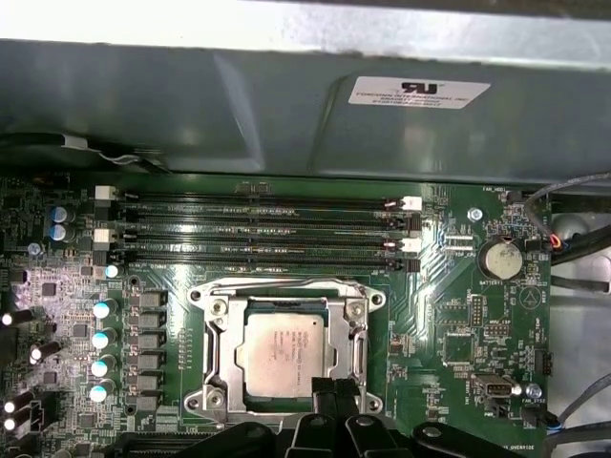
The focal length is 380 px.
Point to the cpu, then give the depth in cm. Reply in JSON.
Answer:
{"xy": [284, 347], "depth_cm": 18.9}

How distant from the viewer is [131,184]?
7.62 inches

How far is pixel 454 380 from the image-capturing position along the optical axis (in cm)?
20.1

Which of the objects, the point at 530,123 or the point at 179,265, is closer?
the point at 530,123

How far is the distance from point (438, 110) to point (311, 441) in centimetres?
9.3

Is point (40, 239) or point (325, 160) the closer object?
point (325, 160)

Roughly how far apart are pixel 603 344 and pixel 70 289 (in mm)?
299

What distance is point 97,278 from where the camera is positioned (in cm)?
19.0

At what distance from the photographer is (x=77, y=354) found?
19.2cm

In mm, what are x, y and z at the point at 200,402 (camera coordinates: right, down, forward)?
(-53, 86, 192)

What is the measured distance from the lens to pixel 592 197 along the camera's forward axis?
220 millimetres

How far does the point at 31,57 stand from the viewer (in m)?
0.085

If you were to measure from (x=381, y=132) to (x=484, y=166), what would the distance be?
7.2cm

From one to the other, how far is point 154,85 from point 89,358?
6.17 inches

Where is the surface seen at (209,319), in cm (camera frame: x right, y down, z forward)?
(-4.8, 4.3, 19.0)

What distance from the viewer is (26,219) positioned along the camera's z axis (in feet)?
0.628

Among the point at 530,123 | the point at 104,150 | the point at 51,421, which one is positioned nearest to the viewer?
the point at 530,123

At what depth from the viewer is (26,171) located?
187 millimetres
